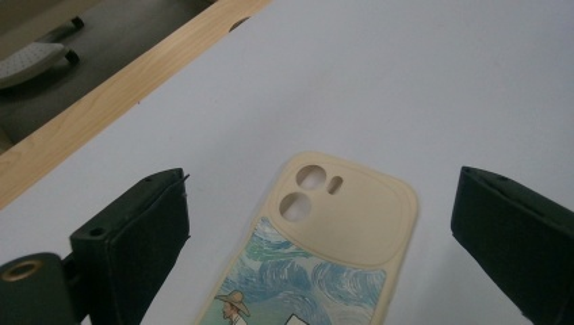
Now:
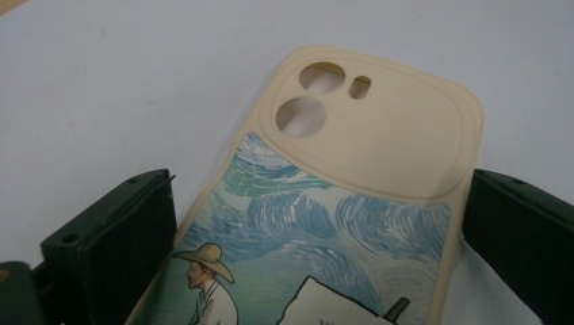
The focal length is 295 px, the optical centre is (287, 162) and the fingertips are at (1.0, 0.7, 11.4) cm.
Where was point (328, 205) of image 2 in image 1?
[308, 268]
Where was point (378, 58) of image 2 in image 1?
[349, 163]
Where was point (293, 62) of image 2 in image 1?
[293, 165]
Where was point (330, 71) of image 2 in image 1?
[318, 170]
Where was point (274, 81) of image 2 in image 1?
[279, 180]
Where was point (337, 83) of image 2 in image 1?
[321, 180]
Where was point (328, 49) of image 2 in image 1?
[317, 155]
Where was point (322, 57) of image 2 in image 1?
[313, 161]
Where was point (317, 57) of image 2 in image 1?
[309, 161]
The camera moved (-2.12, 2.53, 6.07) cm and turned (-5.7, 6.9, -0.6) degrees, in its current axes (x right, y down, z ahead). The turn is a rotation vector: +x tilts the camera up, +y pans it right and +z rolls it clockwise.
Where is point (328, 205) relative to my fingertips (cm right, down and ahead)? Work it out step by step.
Match in image 1: (308, 268)
Lens distortion: small
Without the rotation = (308, 268) rotated by (5.7, -6.9, 0.6) degrees = (271, 236)
Disparity in x = 271 - 328 = -57 px
Pixels from centre = 271 - 287 = -16 px
Depth = (focal length × move right - pixels from centre × move ahead) / disparity = (295 × (-2.12) - (-16) × 6.07) / (-57) = (-625.4 - (-97.12)) / (-57) = -528.28 / (-57) = 9.3 cm
Right of the camera = (x - centre x) × depth / focal length = (328 - 287) × 9.3 / 295 = 1.3 cm
Down from the camera = (y - centre y) × depth / focal length = (205 - 162) × 9.3 / 295 = 1.4 cm
Offset = (right, down, depth) - fingertips = (1.3, 1.4, 9.3) - (1.0, 0.7, 11.4) = (0.3, 0.7, -2.1) cm
If I closed now, would that point be between the fingertips? yes
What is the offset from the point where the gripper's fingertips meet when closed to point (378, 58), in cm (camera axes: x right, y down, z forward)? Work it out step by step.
Match in image 1: (349, 163)
Lens distortion: small
Without the rotation = (349, 163) rotated by (5.7, -6.9, 0.6) degrees = (313, 134)
Disparity in y = 134 - 58 = 76 px
Pixels from centre = 134 - 162 = -28 px
Depth = (focal length × move down - pixels from centre × move ahead) / disparity = (295 × 2.53 - (-28) × 6.07) / 76 = (746.35 - (-169.96)) / 76 = 916.31 / 76 = 12.1 cm
Right of the camera = (x - centre x) × depth / focal length = (378 - 287) × 12.1 / 295 = 3.7 cm
Down from the camera = (y - centre y) × depth / focal length = (58 - 162) × 12.1 / 295 = -4.3 cm
Offset = (right, down, depth) - fingertips = (3.7, -4.3, 12.1) - (1.0, 0.7, 11.4) = (2.7, -5.0, 0.7) cm
If I closed now, would that point be between the fingertips? no
